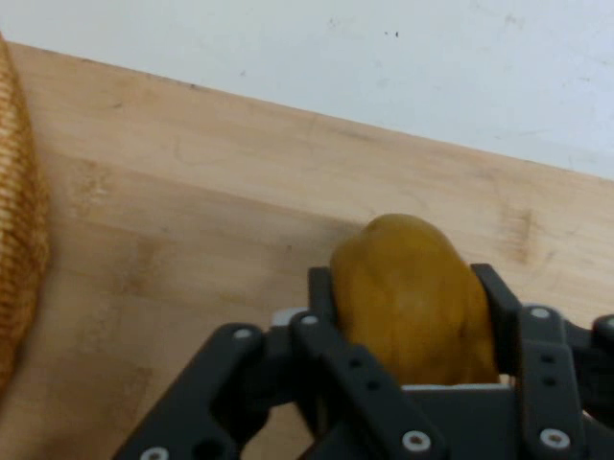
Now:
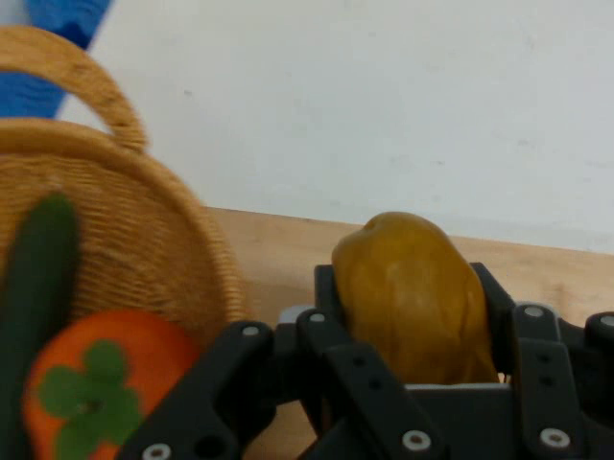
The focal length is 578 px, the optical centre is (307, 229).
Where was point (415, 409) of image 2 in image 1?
on the gripper
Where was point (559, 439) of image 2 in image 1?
on the gripper
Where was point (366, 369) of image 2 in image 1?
on the gripper
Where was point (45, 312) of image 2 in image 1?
out of view
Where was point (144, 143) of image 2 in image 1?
out of view
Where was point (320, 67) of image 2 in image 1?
out of view
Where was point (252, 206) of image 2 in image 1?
[126, 62]
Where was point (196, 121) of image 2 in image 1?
out of view
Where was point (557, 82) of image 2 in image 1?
out of view
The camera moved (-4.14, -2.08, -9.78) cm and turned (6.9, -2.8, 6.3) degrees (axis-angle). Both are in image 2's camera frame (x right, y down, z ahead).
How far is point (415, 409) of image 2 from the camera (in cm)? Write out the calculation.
Match in image 1: it moves with the camera, so can't triangulate
Depth: about 10.0 cm
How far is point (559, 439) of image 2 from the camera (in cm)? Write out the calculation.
Match in image 1: it moves with the camera, so can't triangulate
Depth: about 9.4 cm
